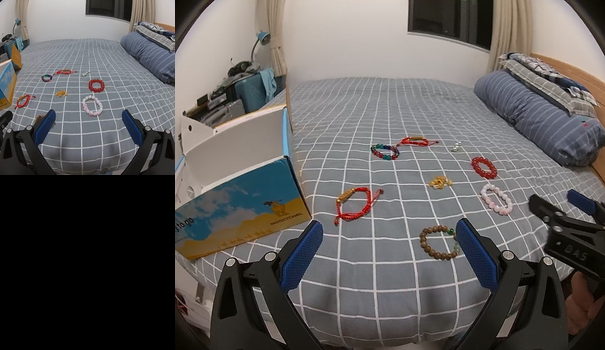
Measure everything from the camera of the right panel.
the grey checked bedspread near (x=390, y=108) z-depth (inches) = 26.3
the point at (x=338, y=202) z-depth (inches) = 9.5
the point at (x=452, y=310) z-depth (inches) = 5.2
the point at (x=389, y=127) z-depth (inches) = 19.4
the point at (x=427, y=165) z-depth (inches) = 13.1
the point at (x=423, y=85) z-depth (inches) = 37.6
